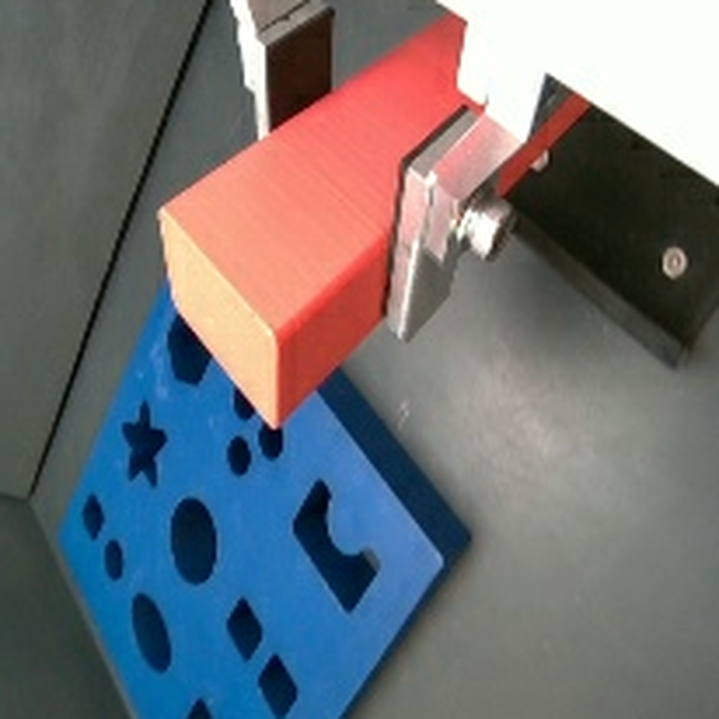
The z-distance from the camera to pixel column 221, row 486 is thirty-four centimetres.
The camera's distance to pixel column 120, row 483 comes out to thirty-nine centimetres.
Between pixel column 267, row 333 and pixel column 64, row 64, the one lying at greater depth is pixel column 64, row 64.
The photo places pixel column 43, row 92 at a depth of forty centimetres.
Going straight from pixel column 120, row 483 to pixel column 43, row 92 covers twenty-four centimetres.
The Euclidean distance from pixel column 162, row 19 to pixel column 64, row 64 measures eight centimetres.
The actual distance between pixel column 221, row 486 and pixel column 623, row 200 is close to twenty-six centimetres.
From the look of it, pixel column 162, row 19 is forty-one centimetres from the camera.
